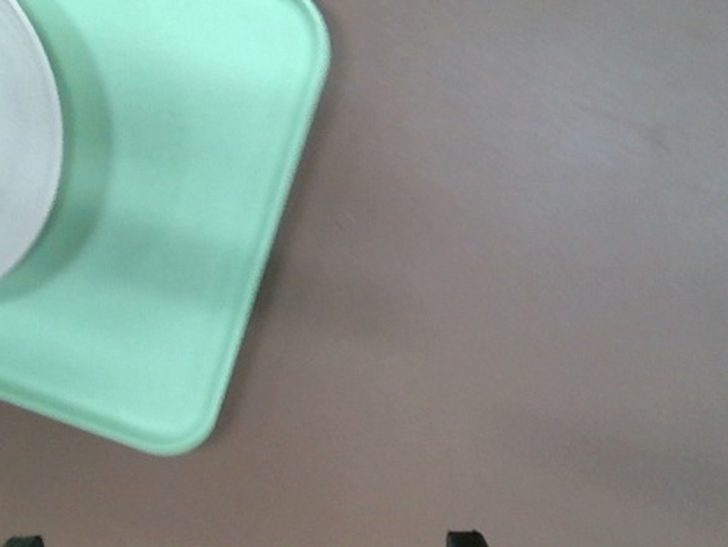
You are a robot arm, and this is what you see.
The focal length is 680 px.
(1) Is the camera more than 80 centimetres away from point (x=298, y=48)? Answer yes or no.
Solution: no
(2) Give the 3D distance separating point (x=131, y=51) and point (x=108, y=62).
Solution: 1.4 centimetres
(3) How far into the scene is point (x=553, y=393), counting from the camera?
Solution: 37.6 centimetres
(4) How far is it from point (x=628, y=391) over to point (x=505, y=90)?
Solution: 17.1 centimetres
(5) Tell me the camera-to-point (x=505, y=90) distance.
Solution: 34.1 centimetres
